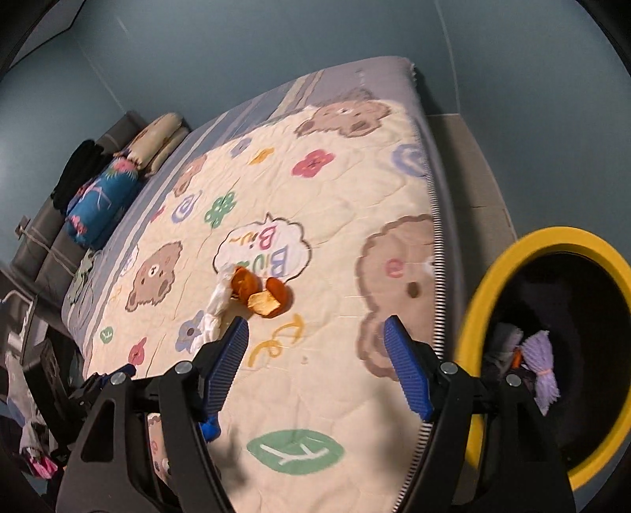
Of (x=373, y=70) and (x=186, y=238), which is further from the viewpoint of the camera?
(x=373, y=70)

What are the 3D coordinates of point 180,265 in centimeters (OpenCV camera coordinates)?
(-29.3, 2.0, 46.1)

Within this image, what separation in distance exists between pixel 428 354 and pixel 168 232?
2.240ft

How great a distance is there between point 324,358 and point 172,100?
224.5cm

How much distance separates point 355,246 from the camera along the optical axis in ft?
0.953

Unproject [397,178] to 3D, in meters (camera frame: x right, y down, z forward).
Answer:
(0.118, -0.113, 0.329)

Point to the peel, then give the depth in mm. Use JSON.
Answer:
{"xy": [268, 294], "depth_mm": 309}

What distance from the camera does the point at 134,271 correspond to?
0.559 meters

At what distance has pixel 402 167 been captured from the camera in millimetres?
342

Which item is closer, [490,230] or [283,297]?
[283,297]

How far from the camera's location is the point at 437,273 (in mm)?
240

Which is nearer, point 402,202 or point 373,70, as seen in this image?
point 402,202

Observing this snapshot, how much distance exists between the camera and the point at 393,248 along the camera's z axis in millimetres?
269

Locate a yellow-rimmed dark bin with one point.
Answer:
[556,341]

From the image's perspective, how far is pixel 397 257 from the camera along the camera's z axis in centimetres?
26.1

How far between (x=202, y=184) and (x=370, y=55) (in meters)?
1.257

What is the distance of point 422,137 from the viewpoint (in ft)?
1.481

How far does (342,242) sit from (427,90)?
149.6cm

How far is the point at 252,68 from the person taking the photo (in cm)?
123.1

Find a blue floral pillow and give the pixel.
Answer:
[105, 199]
